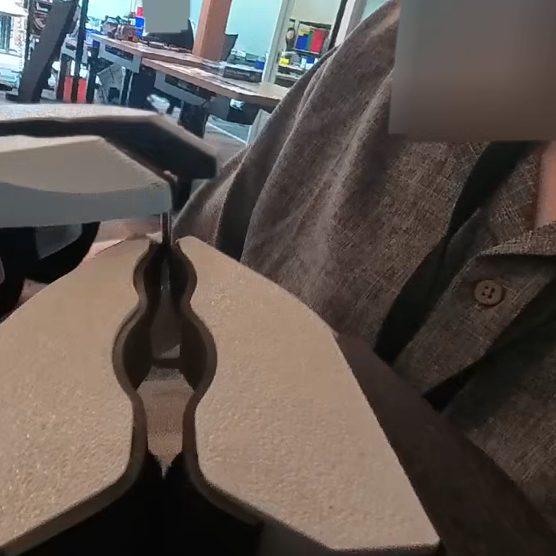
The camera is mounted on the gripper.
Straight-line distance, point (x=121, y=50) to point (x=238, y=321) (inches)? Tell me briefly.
Estimated: 151.6 inches.
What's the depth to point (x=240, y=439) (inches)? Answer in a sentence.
Its depth is about 3.0 inches.
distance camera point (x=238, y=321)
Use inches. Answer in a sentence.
Point (x=238, y=321) sits about 3.9 inches away.
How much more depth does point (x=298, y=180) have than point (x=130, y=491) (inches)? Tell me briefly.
12.2 inches behind.
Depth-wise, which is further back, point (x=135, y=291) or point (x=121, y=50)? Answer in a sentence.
The more distant is point (x=121, y=50).
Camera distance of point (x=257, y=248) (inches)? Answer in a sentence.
I'd estimate 15.2 inches.
